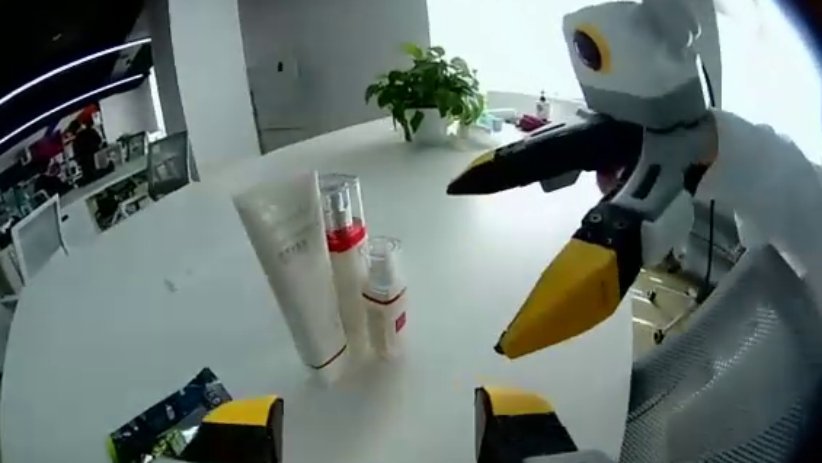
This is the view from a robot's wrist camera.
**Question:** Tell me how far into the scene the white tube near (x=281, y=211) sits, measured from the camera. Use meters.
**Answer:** about 0.178 meters

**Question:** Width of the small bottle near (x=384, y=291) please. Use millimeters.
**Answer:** about 32 millimeters

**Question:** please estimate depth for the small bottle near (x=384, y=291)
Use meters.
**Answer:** about 0.230 meters

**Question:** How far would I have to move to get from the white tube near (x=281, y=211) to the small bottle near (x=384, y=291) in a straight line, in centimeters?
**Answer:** about 9.9 centimeters

